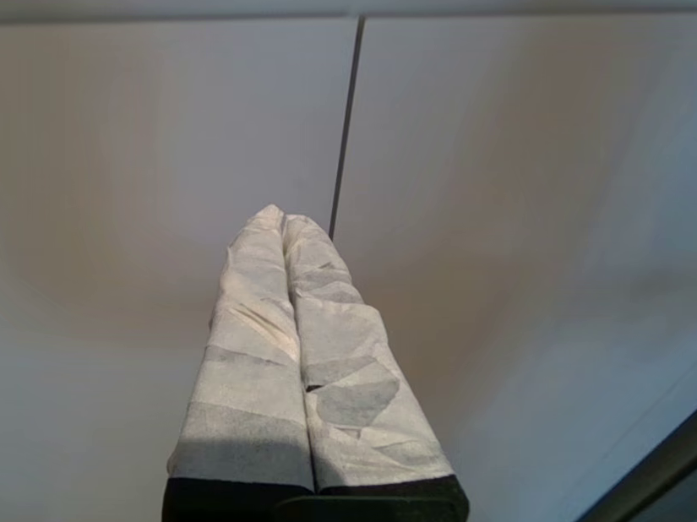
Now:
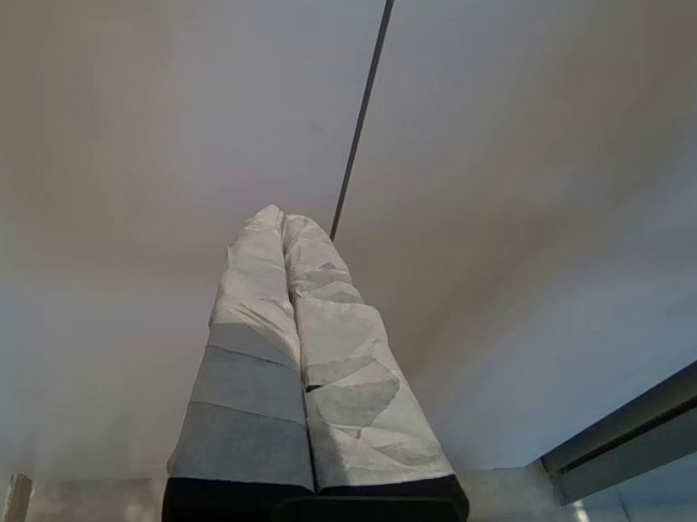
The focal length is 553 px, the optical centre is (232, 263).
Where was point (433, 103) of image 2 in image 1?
[397, 171]
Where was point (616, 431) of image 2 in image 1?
[621, 500]
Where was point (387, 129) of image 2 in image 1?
[361, 194]
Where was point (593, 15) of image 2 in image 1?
[513, 100]
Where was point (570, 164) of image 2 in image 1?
[519, 221]
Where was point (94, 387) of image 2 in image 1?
[106, 450]
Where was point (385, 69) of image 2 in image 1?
[355, 145]
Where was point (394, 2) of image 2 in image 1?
[357, 93]
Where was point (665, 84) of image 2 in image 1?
[582, 153]
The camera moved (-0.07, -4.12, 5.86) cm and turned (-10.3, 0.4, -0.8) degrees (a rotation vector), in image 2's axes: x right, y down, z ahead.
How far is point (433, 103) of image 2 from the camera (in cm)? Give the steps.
In image 1: (397, 171)
Lens distortion: small
Without the rotation = (397, 171) rotated by (10.3, -0.4, 0.8) degrees = (403, 67)
Shift in y = 67 - 103 = -36 px
Pixels from centre = 67 - 263 = -196 px
Depth = (focal length × move down - pixels from centre × move ahead) / shift = (553 × (-4.12) - (-196) × 5.86) / (-36) = (-2278.36 - (-1148.56)) / (-36) = -1129.8 / (-36) = 31.4 cm
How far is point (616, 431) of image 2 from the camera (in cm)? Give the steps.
In image 1: (621, 500)
Lens distortion: small
Without the rotation = (621, 500) rotated by (10.3, -0.4, 0.8) degrees = (591, 394)
Shift in y = 394 - 431 = -37 px
Pixels from centre = 394 - 263 = 131 px
Depth = (focal length × move down - pixels from centre × move ahead) / shift = (553 × (-4.12) - 131 × 5.86) / (-37) = (-2278.36 - 767.66) / (-37) = -3046.02 / (-37) = 82.3 cm
